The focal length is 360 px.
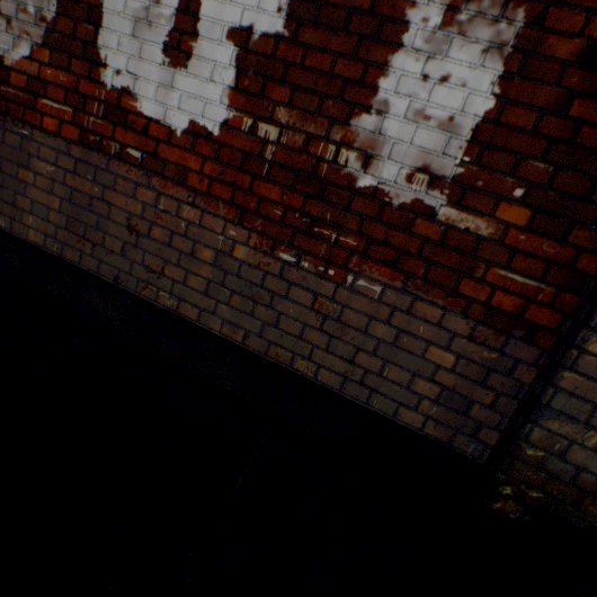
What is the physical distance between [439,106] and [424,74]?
0.16 m

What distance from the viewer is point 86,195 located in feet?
7.63

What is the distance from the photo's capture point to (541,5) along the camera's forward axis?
1463 mm

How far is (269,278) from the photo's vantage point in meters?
2.01

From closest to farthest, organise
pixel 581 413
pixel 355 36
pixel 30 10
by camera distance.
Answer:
pixel 581 413, pixel 355 36, pixel 30 10

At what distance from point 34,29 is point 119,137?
863 mm

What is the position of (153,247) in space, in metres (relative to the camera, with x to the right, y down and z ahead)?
(-0.88, -0.31, 2.22)

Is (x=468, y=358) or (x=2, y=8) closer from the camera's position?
(x=468, y=358)

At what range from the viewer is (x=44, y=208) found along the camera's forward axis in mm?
2454

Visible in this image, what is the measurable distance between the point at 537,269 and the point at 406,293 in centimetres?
58

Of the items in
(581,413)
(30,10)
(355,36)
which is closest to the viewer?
(581,413)

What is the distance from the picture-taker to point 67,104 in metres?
2.27

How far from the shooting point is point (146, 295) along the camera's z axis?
2.29m

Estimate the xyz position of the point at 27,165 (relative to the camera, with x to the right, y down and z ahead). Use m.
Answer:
(-1.78, -0.87, 2.44)

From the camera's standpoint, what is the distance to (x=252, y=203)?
6.49 feet

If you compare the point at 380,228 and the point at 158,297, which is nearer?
the point at 380,228

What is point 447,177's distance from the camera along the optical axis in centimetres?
166

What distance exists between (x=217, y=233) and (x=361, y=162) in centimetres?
87

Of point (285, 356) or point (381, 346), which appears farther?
point (285, 356)

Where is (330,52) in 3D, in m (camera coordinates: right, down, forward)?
(0.15, -1.16, 1.74)

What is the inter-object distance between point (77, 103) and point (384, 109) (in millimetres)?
1843

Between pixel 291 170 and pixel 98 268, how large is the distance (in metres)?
1.44

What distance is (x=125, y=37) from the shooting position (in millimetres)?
2074
